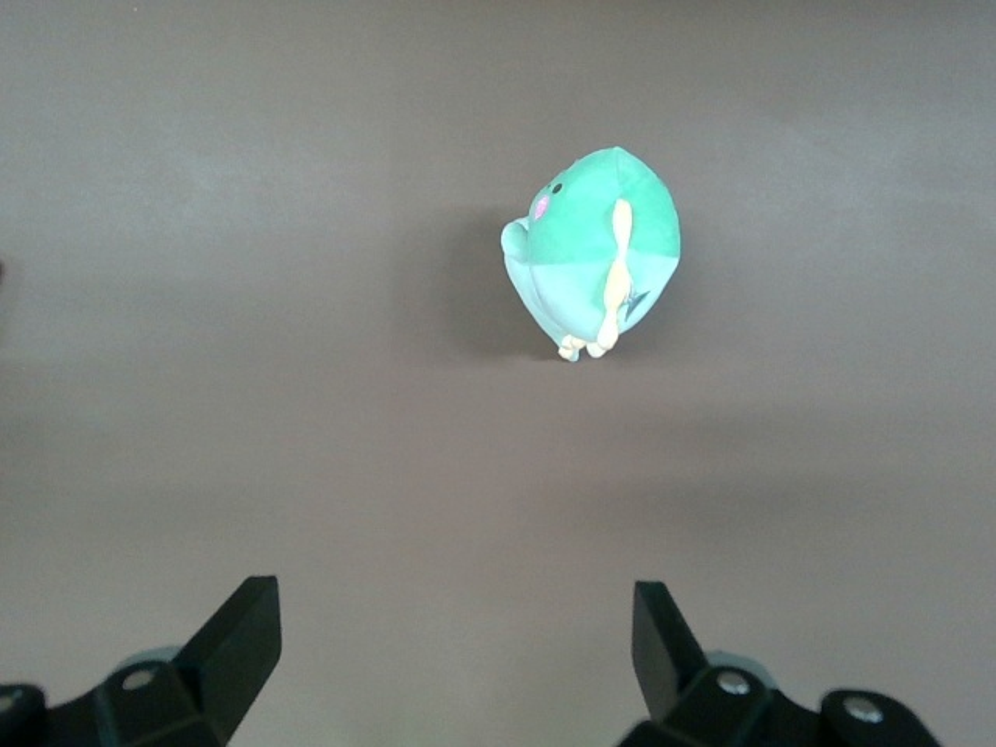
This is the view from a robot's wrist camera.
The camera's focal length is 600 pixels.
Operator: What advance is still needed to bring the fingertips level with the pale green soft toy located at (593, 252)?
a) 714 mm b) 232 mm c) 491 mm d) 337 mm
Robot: b)
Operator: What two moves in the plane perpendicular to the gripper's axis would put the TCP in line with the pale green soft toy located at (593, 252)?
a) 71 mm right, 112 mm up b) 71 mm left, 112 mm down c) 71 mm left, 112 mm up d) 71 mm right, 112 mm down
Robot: a)
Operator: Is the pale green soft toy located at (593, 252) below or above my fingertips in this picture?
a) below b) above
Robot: b)
